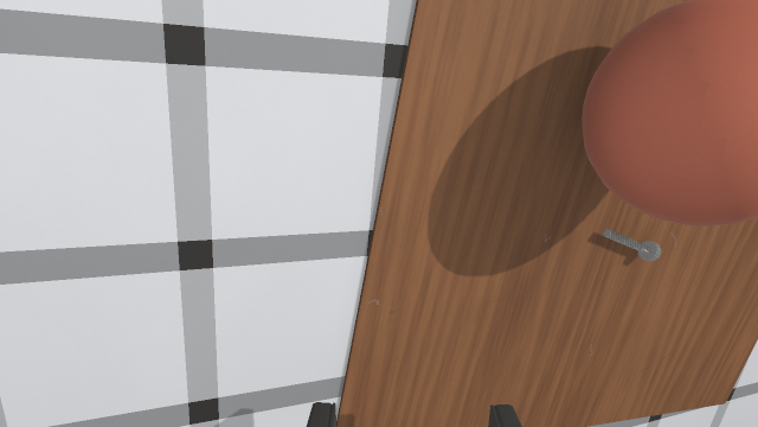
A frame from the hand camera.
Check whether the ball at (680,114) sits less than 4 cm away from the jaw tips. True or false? false
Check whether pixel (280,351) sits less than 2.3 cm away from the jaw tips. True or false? false
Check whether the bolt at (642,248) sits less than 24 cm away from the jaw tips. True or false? true
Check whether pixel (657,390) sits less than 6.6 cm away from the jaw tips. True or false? false
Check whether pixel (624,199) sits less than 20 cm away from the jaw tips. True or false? true
